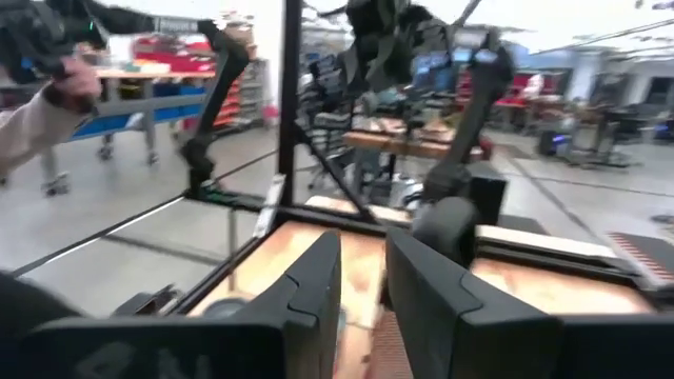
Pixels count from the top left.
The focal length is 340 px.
depth of the spot at (129,101) (metres): 3.02
the spot at (389,74) distance from the spot at (362,233) (metres): 0.45
the spot at (657,85) distance from lens (metres): 4.69
